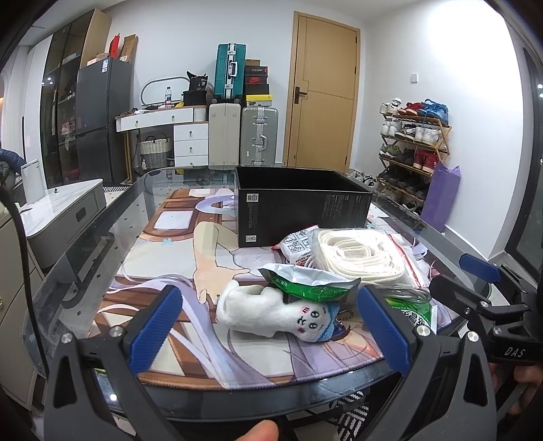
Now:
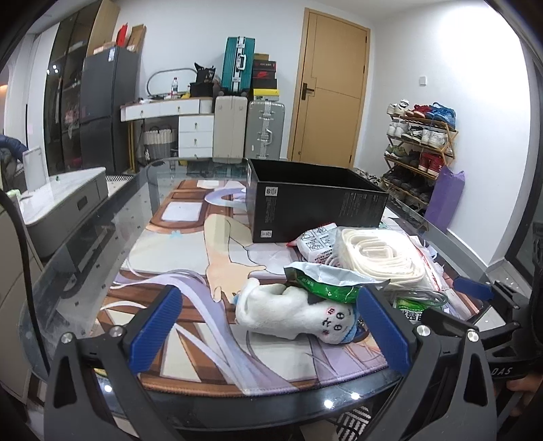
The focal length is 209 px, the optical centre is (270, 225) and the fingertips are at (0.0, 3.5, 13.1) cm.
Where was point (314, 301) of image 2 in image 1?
[290, 301]
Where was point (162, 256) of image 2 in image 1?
[153, 262]
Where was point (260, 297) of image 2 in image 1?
[237, 297]
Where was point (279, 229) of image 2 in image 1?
[265, 234]
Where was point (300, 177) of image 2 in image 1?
[284, 182]
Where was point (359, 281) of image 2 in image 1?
[331, 280]
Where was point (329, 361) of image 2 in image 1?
[306, 358]
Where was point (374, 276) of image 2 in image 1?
[348, 275]
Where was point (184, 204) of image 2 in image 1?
[176, 213]
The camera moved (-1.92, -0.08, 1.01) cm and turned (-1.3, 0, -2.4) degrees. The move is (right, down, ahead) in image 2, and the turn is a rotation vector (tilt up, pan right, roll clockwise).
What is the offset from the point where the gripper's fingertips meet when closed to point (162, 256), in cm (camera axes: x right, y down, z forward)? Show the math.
In image 1: (153, 262)
Lens distortion: too large to triangulate
Depth ≈ 20.1 cm
Right of the camera ≈ -11.7 cm
Down from the camera ≈ 3.3 cm
Offset = (right, down, depth) − fingertips = (-11.7, 3.3, 20.1) − (0.0, 3.5, 13.1) = (-11.7, -0.2, 7.0) cm
Between the fingers? no
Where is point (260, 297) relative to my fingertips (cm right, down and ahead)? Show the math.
In image 1: (237, 297)
Lens distortion: small
Without the rotation = (237, 297) rotated by (1.3, 0, 2.4) degrees = (234, 290)
Disparity in x = 234 − 260 = -26 px
Pixels from centre = 234 − 270 = -36 px
Depth = (focal length × move right − pixels from centre × move ahead) ÷ disparity = (209 × (-1.92) − (-36) × 1.01) ÷ (-26) = (-401.28 − (-36.36)) ÷ (-26) = -364.92 ÷ (-26) = 14.0 cm
Right of the camera ≈ -0.7 cm
Down from the camera ≈ 5.0 cm
Offset = (right, down, depth) − fingertips = (-0.7, 5.0, 14.0) − (0.0, 3.5, 13.1) = (-0.7, 1.5, 0.9) cm
Between the fingers? maybe
